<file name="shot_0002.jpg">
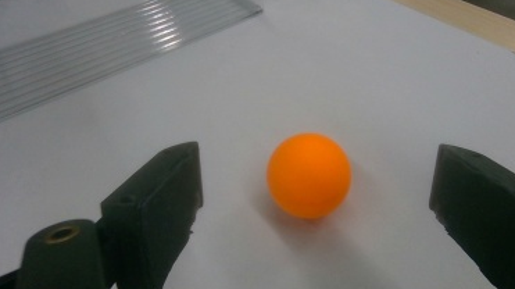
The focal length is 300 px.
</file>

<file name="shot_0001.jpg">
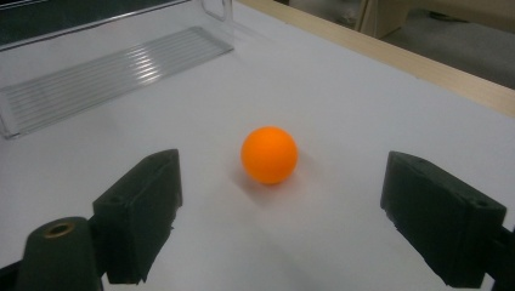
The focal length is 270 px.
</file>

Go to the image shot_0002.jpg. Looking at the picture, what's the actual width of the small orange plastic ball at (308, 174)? Something like 0.038 m.
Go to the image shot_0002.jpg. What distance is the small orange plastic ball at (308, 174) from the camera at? The camera is 0.133 m from the small orange plastic ball at (308, 174).
